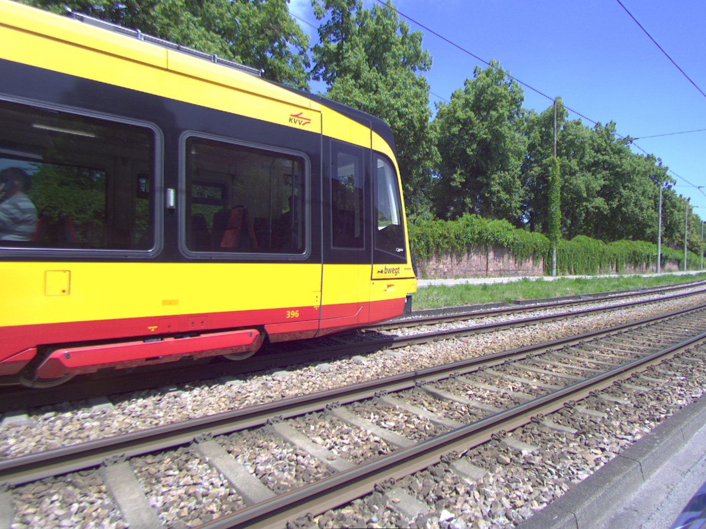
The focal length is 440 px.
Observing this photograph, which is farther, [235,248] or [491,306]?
[491,306]

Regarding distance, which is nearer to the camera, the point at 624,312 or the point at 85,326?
the point at 85,326

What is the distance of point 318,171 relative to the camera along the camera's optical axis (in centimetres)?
554

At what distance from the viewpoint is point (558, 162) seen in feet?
121

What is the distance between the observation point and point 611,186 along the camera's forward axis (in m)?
44.9

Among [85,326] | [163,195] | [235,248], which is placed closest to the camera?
[85,326]

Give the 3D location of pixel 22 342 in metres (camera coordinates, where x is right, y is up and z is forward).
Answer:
(-2.74, -0.62, 3.78)

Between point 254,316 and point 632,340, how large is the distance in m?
7.41

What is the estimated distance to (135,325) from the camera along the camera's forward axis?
4296mm

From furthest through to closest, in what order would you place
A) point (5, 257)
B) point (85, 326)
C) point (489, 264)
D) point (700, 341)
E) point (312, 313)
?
point (489, 264), point (700, 341), point (312, 313), point (85, 326), point (5, 257)

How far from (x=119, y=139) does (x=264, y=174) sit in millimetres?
2246

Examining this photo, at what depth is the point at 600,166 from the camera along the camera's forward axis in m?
46.1

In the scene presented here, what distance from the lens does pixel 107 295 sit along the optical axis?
4165mm

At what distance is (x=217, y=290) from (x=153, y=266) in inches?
27.3

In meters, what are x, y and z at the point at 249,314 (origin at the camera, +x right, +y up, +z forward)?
(-1.16, -0.54, 5.00)

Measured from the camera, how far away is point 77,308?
4024 millimetres

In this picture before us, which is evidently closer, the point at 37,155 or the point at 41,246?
the point at 41,246

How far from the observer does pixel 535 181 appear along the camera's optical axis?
38.9 meters

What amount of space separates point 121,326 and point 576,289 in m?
17.6

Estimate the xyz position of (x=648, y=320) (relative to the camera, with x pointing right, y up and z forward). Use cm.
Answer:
(724, -131, 1039)

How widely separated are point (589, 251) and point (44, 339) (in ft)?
126

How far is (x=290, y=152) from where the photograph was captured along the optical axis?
17.3ft

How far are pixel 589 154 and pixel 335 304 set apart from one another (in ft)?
138
